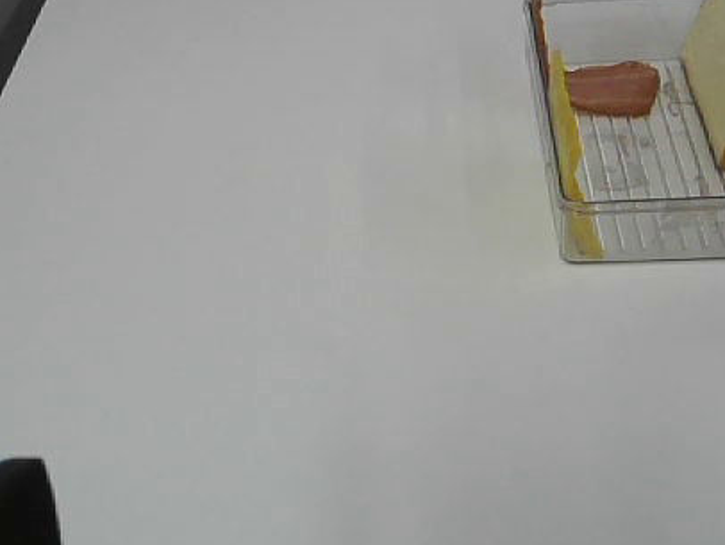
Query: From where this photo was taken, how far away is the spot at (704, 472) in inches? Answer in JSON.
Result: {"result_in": 14.9}
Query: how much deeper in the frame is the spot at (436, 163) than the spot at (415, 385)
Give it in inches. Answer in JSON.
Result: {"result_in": 4.0}
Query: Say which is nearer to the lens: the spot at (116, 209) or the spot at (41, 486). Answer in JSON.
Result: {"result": "spot at (41, 486)"}
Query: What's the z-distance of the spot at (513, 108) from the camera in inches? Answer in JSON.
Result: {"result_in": 21.7}
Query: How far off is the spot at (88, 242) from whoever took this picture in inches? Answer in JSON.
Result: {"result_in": 19.6}
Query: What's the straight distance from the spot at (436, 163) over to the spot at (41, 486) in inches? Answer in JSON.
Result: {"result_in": 16.7}
